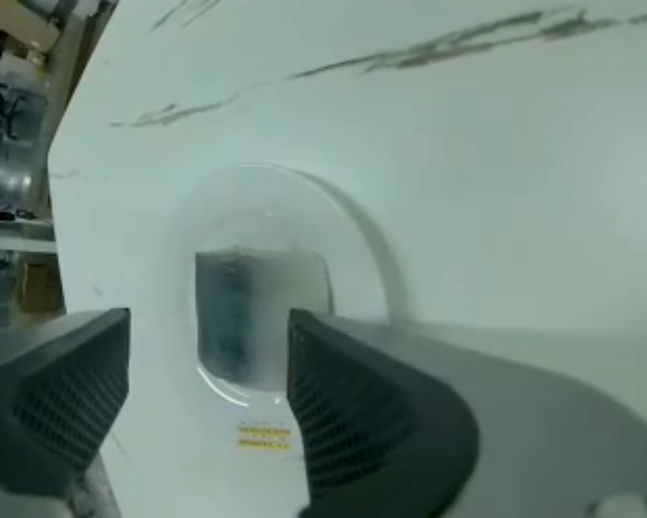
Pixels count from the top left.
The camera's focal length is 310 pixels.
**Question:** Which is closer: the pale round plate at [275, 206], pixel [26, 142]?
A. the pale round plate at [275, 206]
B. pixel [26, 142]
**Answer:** A

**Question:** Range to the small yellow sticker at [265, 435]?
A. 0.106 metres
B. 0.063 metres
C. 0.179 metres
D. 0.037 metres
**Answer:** C

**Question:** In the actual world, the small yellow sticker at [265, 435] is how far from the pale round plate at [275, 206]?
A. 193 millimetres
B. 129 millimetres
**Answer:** B

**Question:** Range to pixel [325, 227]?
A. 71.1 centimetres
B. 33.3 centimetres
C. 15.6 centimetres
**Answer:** C

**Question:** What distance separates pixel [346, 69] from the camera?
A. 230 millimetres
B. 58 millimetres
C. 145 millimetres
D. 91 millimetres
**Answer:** C

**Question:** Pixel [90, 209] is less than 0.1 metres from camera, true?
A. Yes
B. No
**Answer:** B

